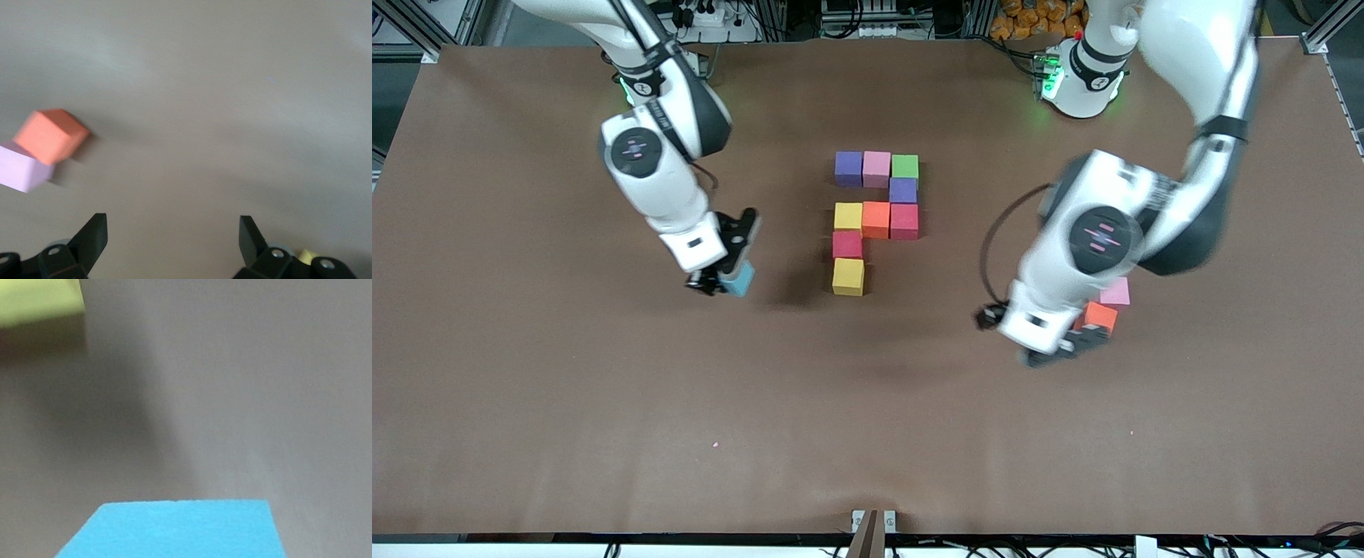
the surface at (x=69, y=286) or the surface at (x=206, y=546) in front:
surface at (x=206, y=546)
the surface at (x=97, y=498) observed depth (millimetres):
313
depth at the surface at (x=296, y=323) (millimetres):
320
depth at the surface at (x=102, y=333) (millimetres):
318
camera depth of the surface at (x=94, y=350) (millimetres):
317
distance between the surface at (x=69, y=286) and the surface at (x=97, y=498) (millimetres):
143
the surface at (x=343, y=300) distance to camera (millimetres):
321
